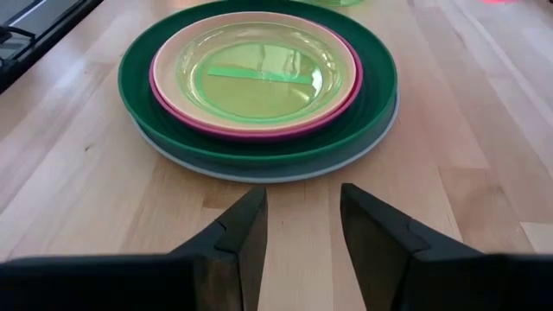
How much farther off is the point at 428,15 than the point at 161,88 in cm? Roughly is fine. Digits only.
18
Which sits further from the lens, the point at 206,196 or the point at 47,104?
point at 47,104
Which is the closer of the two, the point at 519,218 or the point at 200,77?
point at 519,218
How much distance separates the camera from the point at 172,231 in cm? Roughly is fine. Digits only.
19
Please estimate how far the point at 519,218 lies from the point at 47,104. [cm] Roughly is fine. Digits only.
42
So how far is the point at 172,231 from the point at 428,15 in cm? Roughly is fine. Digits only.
45
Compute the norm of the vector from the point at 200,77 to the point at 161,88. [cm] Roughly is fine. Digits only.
4
